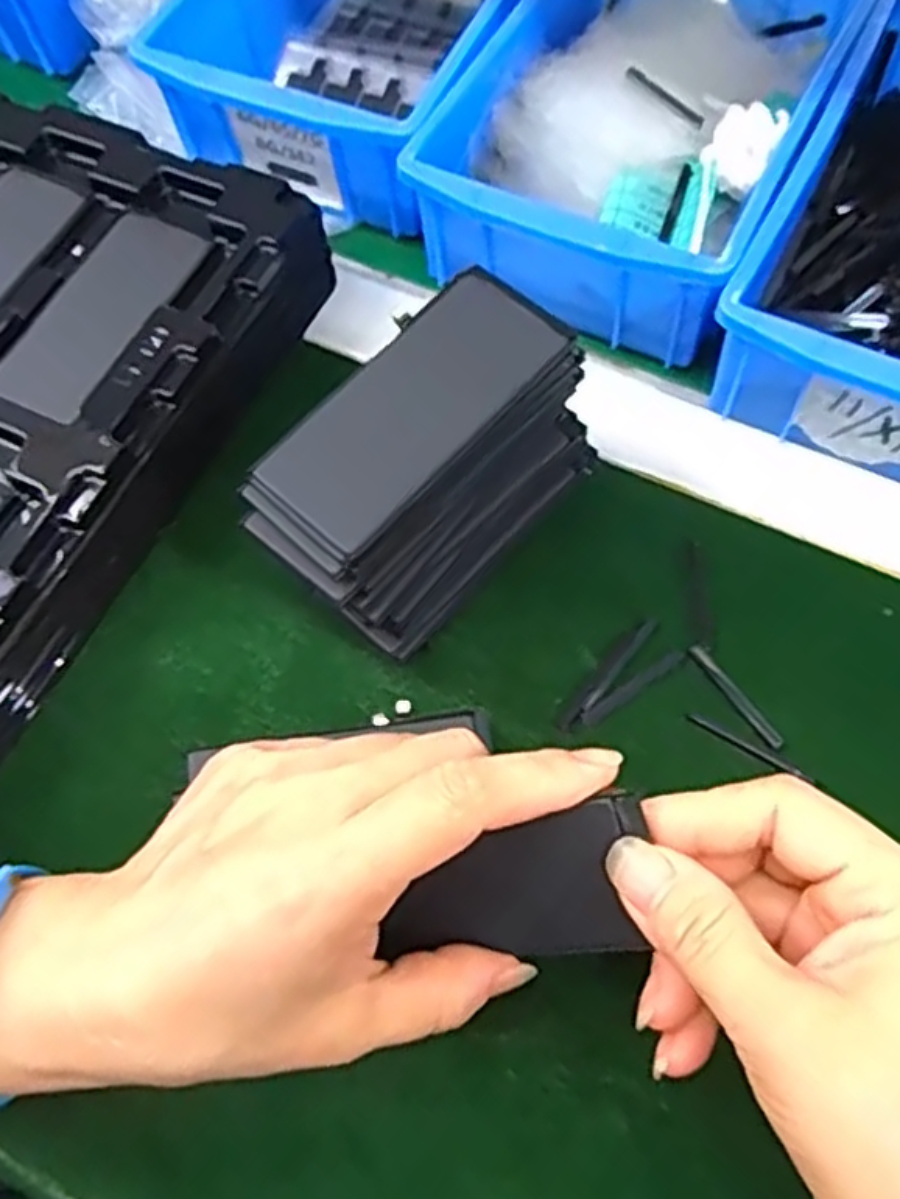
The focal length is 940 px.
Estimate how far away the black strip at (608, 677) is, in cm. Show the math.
Endpoints: (649, 618), (561, 730)
Actual size ≈ 4.9 cm
Apparent size = sqrt((649 - 561)^2 + (730 - 618)^2) = 142 px
Depth = focal length * actual size / apparent size = 940 * 4.9 / 142 = 32.4 cm
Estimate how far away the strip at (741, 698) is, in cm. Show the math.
Endpoints: (692, 645), (781, 750)
Actual size ≈ 4.6 cm
Apparent size = sqrt((781 - 692)^2 + (750 - 645)^2) = 138 px
Depth = focal length * actual size / apparent size = 940 * 4.6 / 138 = 31.3 cm
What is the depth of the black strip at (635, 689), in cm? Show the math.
Endpoints: (580, 723), (684, 652)
Actual size ≈ 4.3 cm
Apparent size = sqrt((684 - 580)^2 + (723 - 652)^2) = 126 px
Depth = focal length * actual size / apparent size = 940 * 4.3 / 126 = 32.1 cm
